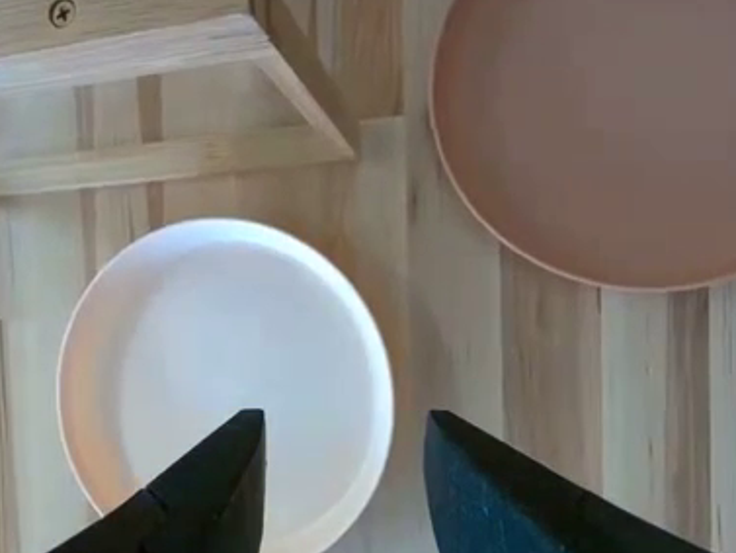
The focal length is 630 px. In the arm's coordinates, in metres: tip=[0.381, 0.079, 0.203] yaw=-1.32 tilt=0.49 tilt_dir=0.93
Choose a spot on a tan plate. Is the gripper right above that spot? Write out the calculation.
Tan plate: at (670, 116)
Going straight down, the gripper lands at: (456, 379)
Gap right in the picture ≈ 0.096 m
Gap up in the picture ≈ 0.118 m
Picture right, in the arm's axes = (cos(yaw), sin(yaw)) = (cos(-1.32), sin(-1.32)) = (0.248, -0.969)
Picture up, in the arm's axes = (-sin(yaw), cos(yaw)) = (0.969, 0.248)
Move = gap right * picture right + gap up * picture up = 0.096 * (0.248, -0.969) + 0.118 * (0.969, 0.248) = (0.138, -0.064) m
Goal = tip + move = (0.381, 0.079) + (0.138, -0.064) = (0.519, 0.015) m
Length of the move = sqrt(0.138^2 + (-0.064)^2) = 0.152 m
Lined up (within 0.02 m)? 0.152 >= 0.02, so no
